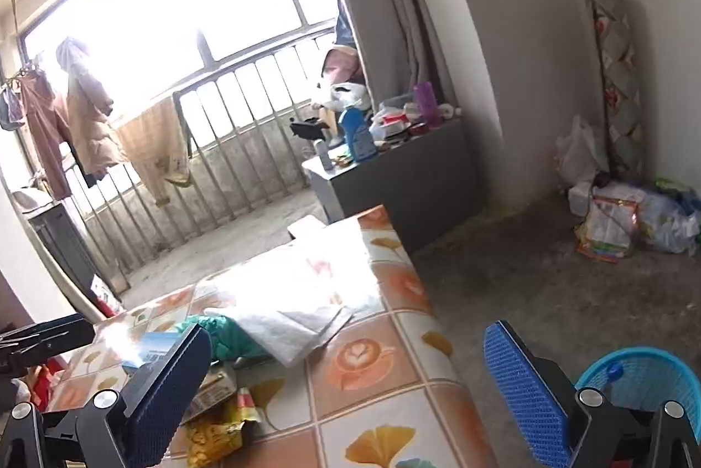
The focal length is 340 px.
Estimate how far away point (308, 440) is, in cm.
23.9
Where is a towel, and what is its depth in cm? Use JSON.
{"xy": [289, 335], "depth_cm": 32.9}
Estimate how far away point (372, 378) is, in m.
0.276
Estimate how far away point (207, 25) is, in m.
2.015
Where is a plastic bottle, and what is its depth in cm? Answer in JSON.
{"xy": [357, 133], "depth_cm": 106.5}
